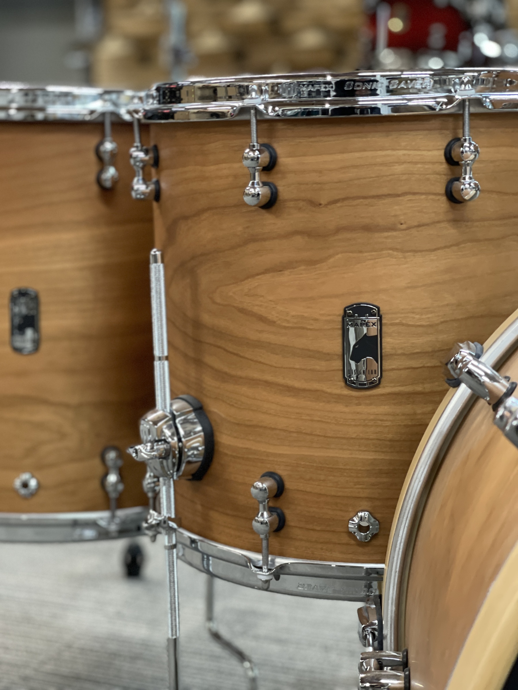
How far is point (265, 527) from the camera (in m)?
0.919
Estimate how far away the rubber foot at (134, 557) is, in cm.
173.0
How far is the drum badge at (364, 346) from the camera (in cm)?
89.3
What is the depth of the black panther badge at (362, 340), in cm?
89.3
